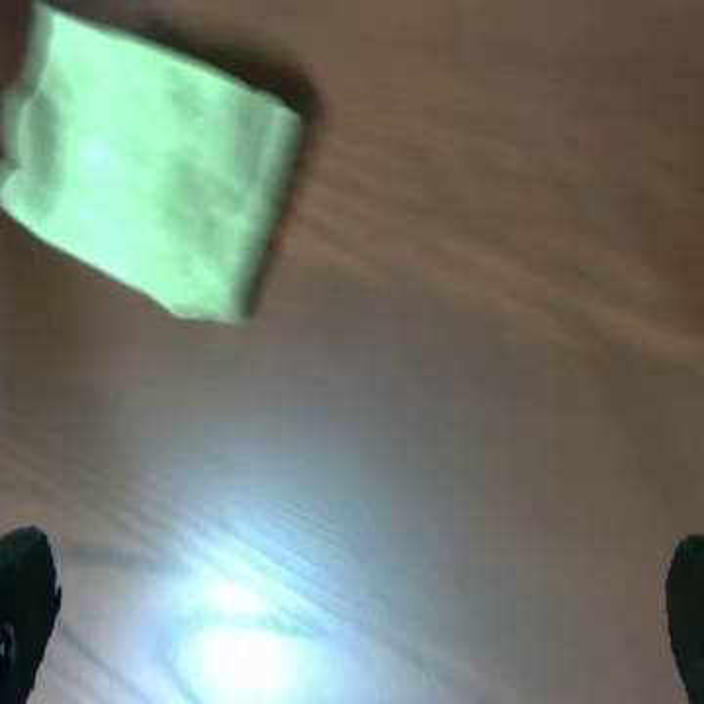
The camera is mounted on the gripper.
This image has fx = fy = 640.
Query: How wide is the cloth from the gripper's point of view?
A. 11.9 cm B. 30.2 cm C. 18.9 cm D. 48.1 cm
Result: A. 11.9 cm
